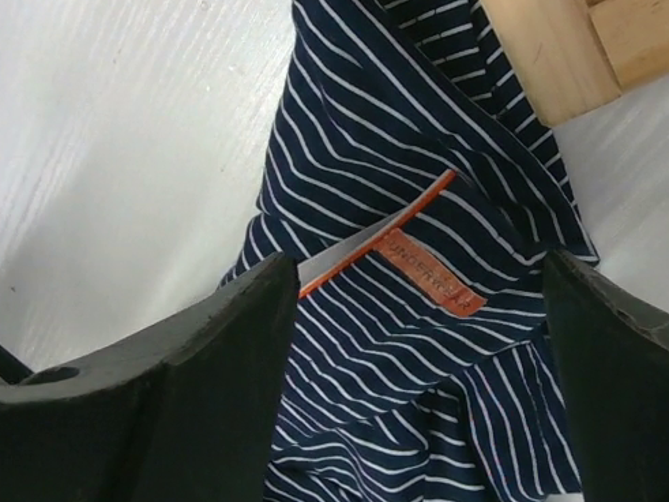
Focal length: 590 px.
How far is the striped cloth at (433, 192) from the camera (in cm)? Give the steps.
True size ≈ 9.2 cm
Endpoints: (260, 192), (570, 192)
Apparent size = 570 - 260 = 310 px
Depth = focal length * true size / apparent size = 590 * 9.2 / 310 = 17.5 cm
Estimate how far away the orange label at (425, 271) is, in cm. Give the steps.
True size ≈ 3.1 cm
Endpoints: (384, 236), (473, 312)
Apparent size = sqrt((473 - 384)^2 + (312 - 236)^2) = 117 px
Depth = focal length * true size / apparent size = 590 * 3.1 / 117 = 15.6 cm
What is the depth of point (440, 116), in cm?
15.2
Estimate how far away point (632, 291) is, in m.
0.172
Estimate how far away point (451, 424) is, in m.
0.188
